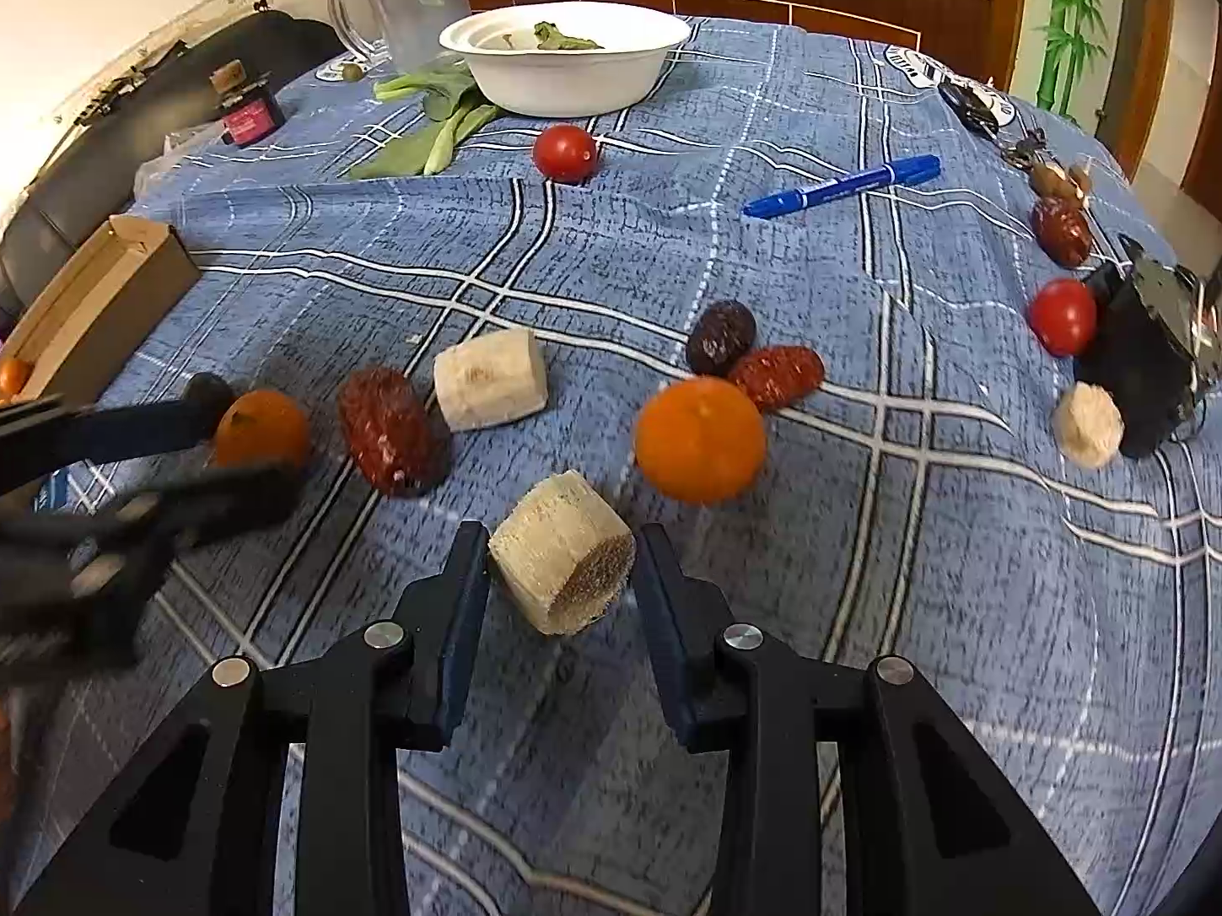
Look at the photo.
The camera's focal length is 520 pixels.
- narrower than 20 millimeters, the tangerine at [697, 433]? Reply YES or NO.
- NO
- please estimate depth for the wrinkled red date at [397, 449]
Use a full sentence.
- The wrinkled red date at [397, 449] has a depth from the camera of 0.140 meters.
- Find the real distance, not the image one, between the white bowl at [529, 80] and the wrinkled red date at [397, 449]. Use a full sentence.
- The real-world distance between the white bowl at [529, 80] and the wrinkled red date at [397, 449] is approximately 0.219 meters.
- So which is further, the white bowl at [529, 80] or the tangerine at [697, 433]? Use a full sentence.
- Between the white bowl at [529, 80] and the tangerine at [697, 433], the one lying at greater depth is the white bowl.
